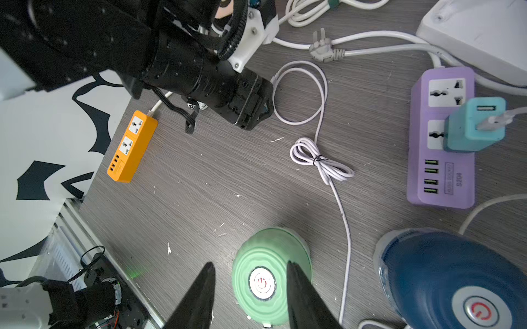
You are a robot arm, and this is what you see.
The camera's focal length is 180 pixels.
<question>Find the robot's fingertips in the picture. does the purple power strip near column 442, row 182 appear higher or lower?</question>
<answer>Higher.</answer>
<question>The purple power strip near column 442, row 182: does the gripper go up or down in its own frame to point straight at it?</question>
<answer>Down.</answer>
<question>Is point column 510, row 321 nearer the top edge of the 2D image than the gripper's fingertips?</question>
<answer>No.</answer>
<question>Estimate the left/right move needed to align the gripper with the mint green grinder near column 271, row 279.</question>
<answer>Right by 1.6cm.</answer>
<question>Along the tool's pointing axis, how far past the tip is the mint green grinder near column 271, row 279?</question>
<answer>5.3cm.</answer>
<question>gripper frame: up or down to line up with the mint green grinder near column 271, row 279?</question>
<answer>Down.</answer>
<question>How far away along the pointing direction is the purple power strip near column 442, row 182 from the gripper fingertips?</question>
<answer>11.8cm.</answer>
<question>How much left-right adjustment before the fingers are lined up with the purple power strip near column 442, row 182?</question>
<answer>Right by 21.1cm.</answer>
